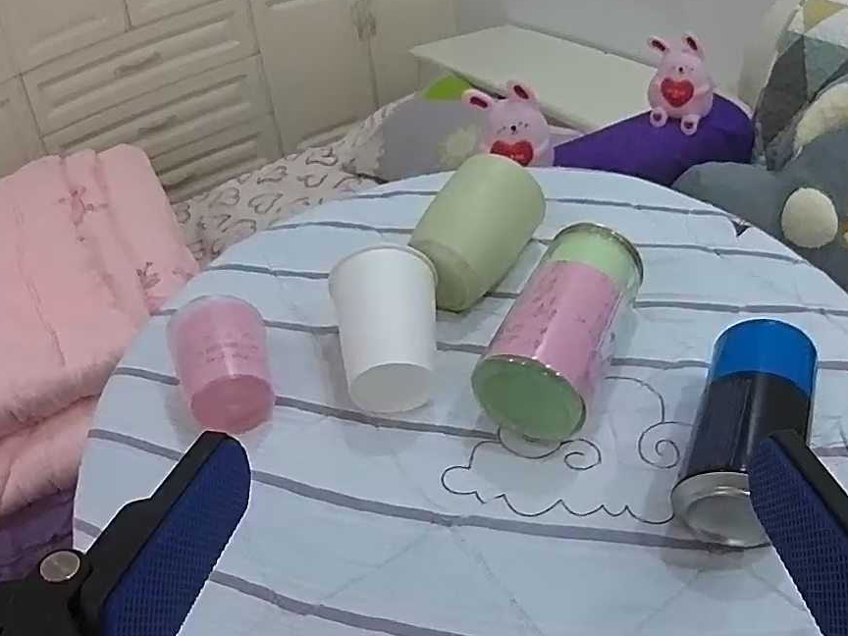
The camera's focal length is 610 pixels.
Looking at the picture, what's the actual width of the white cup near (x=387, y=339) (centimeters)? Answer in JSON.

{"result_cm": 6.0}

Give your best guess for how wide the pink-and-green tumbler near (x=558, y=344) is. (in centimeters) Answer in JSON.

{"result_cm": 5.9}

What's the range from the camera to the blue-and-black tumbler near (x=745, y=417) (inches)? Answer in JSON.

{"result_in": 10.3}

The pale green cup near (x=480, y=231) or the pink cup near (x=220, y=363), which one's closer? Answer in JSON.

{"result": "pink cup"}

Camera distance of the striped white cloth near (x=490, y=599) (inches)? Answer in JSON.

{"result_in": 10.1}

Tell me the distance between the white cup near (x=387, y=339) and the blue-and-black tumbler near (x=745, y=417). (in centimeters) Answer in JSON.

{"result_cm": 19.8}

